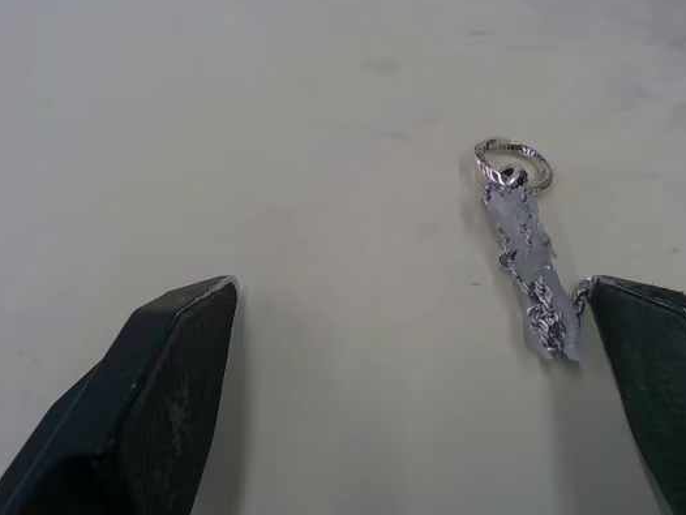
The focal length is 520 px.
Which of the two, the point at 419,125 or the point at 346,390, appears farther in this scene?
the point at 419,125

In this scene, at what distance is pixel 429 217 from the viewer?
0.118m

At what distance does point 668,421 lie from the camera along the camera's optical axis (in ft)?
0.237

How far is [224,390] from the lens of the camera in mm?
95

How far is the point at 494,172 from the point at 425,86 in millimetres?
42

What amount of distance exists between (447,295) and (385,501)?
4.1 cm

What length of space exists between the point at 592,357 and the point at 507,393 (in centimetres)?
1.8

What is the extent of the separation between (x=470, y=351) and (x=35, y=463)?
6.9cm

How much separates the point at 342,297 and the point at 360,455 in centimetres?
3.1

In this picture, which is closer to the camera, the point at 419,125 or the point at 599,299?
the point at 599,299

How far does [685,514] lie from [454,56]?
133mm

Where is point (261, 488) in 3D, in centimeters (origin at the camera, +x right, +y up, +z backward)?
(-1.3, -3.7, -8.4)

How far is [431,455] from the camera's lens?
3.38 inches

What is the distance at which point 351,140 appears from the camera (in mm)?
135

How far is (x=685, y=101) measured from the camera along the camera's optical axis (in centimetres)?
14.1

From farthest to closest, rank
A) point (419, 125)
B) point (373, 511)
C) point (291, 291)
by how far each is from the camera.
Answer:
point (419, 125), point (291, 291), point (373, 511)

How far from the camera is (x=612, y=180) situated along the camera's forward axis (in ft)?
0.399

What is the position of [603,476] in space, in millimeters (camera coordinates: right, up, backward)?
(42, -35, -81)

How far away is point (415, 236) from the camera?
0.376 feet

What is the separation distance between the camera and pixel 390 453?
0.283 ft

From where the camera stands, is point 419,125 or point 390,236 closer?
point 390,236

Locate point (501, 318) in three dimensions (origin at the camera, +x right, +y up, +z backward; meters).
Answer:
(0.031, -0.012, -0.100)

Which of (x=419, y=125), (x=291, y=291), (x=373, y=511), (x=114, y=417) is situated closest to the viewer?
(x=114, y=417)
